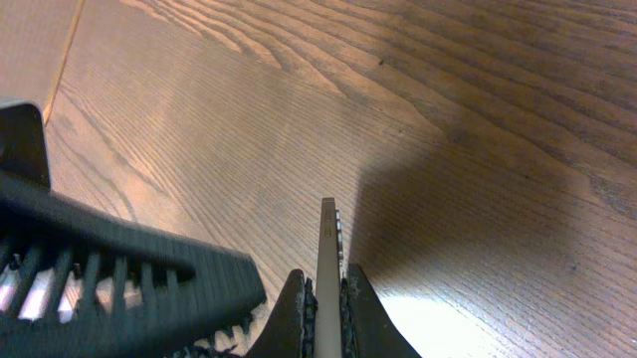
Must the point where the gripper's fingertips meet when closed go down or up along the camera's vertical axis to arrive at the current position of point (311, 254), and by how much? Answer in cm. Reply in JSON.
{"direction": "down", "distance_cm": 2.6}

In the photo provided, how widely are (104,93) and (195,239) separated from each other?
1.016 ft

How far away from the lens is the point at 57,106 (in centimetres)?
58.5

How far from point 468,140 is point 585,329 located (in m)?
0.117

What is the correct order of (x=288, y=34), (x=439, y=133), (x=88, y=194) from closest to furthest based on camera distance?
(x=439, y=133)
(x=288, y=34)
(x=88, y=194)

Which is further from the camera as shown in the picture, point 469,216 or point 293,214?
point 293,214

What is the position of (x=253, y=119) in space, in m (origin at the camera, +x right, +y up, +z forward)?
(-0.059, 0.055, 0.308)

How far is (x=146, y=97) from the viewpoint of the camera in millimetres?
417

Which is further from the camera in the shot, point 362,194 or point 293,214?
point 293,214

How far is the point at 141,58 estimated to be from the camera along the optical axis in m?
0.434

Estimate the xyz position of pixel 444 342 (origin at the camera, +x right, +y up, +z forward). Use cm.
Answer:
(8.0, -10.3, 20.0)

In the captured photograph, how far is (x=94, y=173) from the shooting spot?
18.96 inches

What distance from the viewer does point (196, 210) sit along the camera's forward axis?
1.123 ft

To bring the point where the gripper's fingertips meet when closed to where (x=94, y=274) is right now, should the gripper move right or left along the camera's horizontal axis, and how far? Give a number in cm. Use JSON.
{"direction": "left", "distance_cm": 4.5}

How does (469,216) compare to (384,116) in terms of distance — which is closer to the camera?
(469,216)

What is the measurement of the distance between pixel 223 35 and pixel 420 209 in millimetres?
275

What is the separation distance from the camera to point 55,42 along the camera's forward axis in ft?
1.860

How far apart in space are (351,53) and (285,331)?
0.234 m

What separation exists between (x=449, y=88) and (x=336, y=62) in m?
0.094

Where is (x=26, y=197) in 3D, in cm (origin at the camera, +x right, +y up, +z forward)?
(-6.0, -0.4, 6.6)

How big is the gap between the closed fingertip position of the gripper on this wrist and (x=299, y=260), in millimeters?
174

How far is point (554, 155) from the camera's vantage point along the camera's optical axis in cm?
17.8

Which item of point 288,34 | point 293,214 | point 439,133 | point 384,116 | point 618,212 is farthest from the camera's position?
point 288,34

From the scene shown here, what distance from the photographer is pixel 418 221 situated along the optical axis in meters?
0.216

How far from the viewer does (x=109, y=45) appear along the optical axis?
49.0 cm

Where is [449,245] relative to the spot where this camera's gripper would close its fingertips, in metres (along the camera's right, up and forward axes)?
(0.085, -0.008, 0.109)
